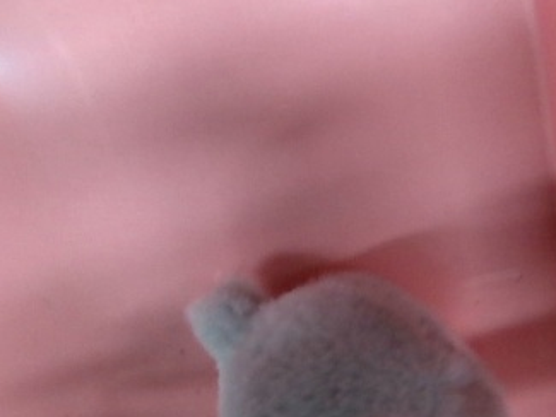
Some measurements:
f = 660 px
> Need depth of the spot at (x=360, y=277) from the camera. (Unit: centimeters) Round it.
20 centimetres.
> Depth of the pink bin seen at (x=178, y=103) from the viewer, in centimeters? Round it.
It's about 20 centimetres away.
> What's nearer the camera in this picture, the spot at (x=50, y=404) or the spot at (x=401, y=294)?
That's the spot at (x=401, y=294).
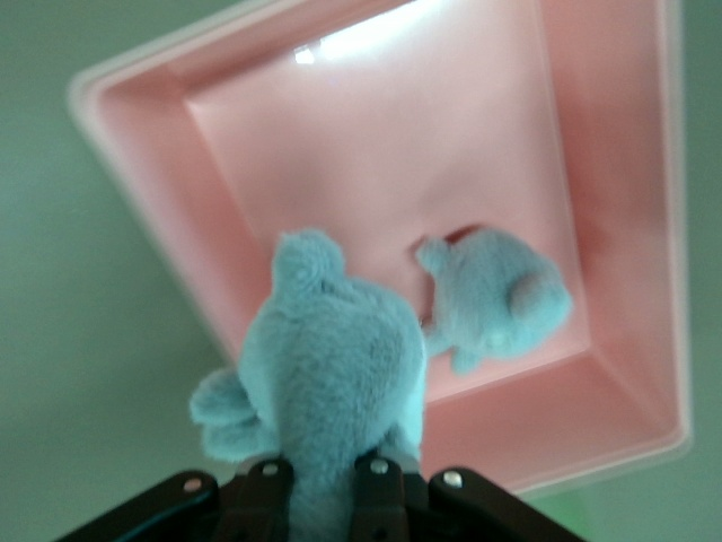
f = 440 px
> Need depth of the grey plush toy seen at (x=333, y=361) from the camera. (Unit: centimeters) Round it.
13 centimetres.
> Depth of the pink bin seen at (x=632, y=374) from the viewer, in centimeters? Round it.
It's about 32 centimetres away.
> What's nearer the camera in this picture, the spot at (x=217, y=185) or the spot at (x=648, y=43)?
That's the spot at (x=648, y=43).
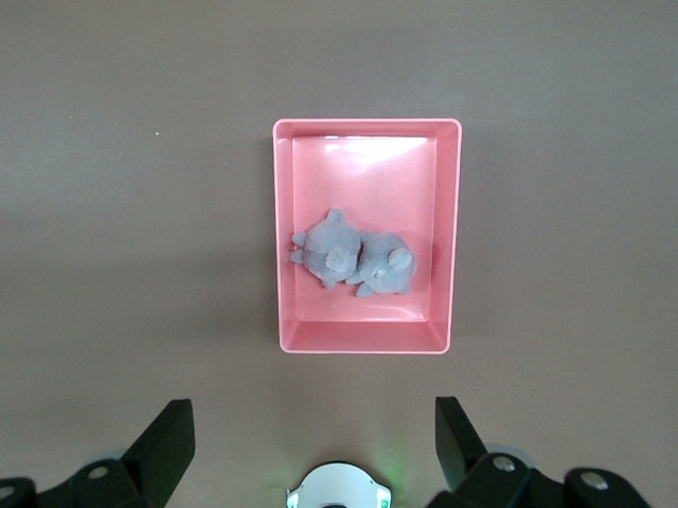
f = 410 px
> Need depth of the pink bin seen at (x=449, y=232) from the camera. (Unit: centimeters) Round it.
57 centimetres.
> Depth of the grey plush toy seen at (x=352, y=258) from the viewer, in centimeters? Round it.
It's about 59 centimetres away.
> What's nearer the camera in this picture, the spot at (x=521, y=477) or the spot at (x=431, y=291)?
That's the spot at (x=521, y=477).
